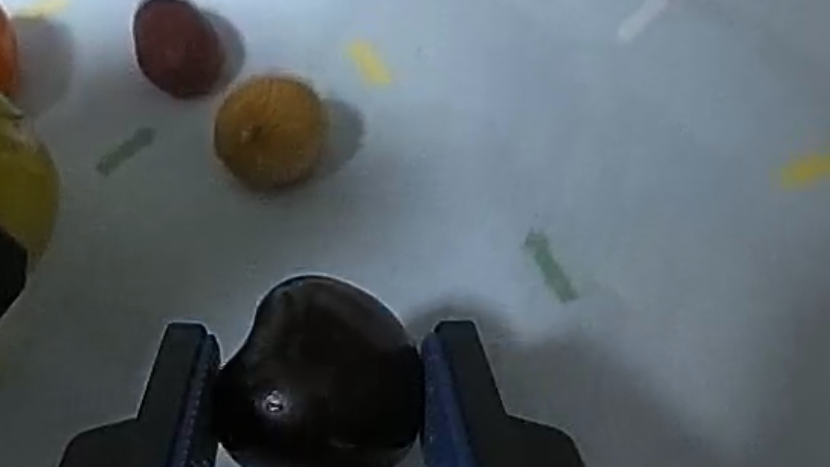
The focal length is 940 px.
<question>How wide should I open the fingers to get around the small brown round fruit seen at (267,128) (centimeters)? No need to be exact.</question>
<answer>2 cm</answer>
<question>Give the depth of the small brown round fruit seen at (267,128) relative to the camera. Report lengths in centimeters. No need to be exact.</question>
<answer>18 cm</answer>
